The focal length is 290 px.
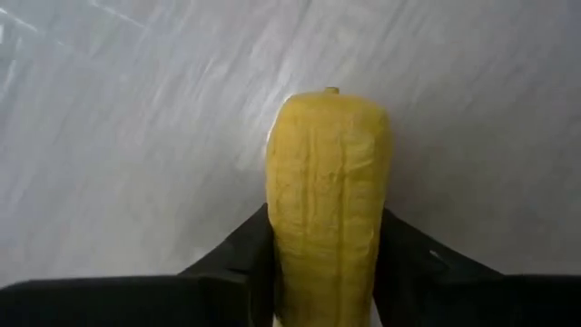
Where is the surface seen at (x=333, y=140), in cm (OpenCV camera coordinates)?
(1.0, -0.6, 7.3)

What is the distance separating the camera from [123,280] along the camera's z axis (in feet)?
0.116

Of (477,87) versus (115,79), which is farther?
(115,79)

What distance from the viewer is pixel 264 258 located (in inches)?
2.76

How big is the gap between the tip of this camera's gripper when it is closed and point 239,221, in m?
0.040

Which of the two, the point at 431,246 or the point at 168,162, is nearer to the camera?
the point at 431,246

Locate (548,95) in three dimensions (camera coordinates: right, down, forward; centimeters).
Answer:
(9.5, -2.6, 10.8)

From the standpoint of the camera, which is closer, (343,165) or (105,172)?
(343,165)

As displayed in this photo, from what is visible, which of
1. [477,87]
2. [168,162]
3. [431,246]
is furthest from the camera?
[168,162]

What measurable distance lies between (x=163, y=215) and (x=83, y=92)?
0.224 feet

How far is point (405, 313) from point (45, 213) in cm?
16.6

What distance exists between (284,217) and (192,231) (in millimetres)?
71

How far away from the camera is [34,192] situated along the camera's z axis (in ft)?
0.470

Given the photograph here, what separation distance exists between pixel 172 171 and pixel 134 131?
26 millimetres

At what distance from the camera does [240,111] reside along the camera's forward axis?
12.5 centimetres

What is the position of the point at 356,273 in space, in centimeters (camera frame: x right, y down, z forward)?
(1.7, 2.8, 7.7)

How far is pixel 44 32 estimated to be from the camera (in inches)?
5.31

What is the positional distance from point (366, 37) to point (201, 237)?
0.110 m

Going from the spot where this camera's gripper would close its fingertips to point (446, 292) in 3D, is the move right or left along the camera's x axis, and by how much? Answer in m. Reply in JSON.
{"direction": "right", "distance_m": 0.018}

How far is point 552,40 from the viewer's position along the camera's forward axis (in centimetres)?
10.6

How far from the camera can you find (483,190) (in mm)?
114

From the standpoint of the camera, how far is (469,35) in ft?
0.361

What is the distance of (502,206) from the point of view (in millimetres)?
113

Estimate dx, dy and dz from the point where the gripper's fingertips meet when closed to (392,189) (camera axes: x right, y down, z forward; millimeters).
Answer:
(30, -10, 10)

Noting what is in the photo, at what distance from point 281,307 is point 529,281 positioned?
6.1cm

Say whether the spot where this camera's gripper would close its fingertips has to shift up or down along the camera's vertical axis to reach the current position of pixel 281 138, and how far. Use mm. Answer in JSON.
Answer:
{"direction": "up", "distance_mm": 26}

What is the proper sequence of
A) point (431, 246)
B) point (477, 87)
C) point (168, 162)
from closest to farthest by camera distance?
point (431, 246)
point (477, 87)
point (168, 162)
